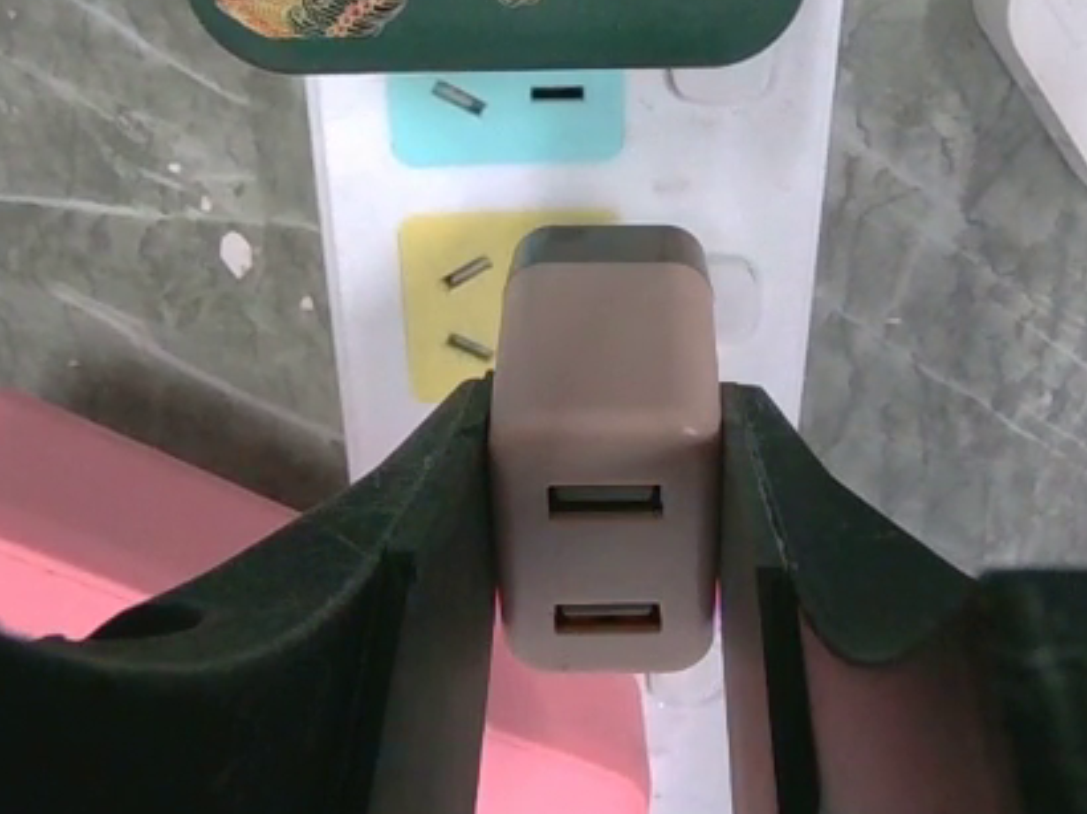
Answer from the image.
Operator: The brown USB adapter at <605, 369> — how wide is it in reality? Tell me briefly.
Robot: Close to 2.5 centimeters.
Operator: Could you tell me how far apart the power strip at <714, 168> and the brown USB adapter at <605, 369> really are? Answer in a sentence.
Robot: It's about 5.5 centimeters.
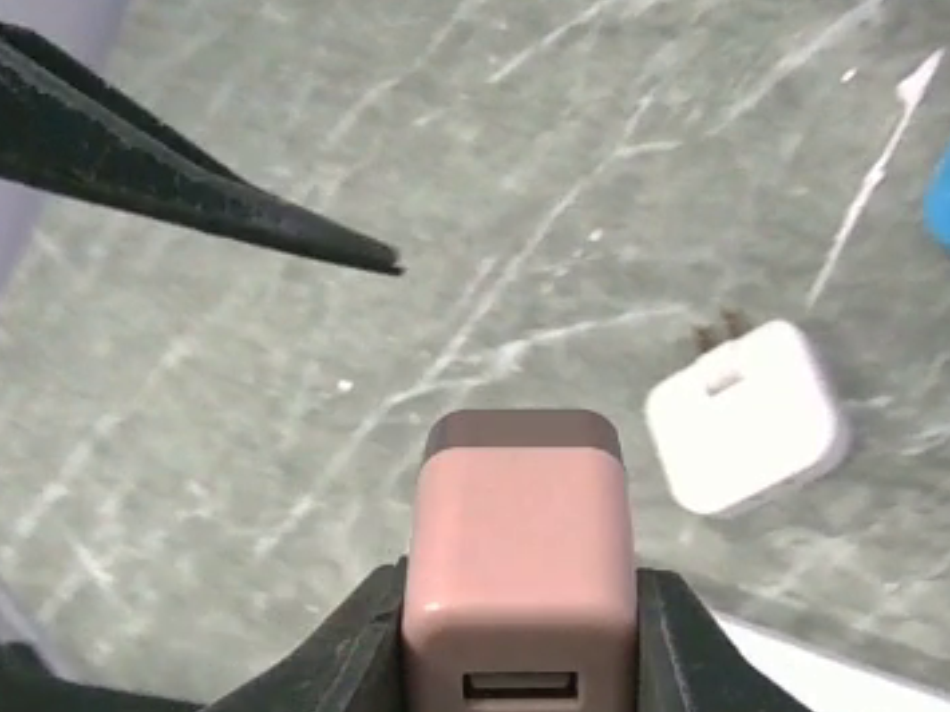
Operator: The white adapter at <745, 418> — how wide is it in reality? Tell me briefly.
Robot: Close to 6.6 centimeters.
Operator: Could you tell me how far apart the white adapter at <745, 418> and the brown USB adapter at <523, 558> really are? Answer in a sentence.
Robot: It's about 28.4 centimeters.
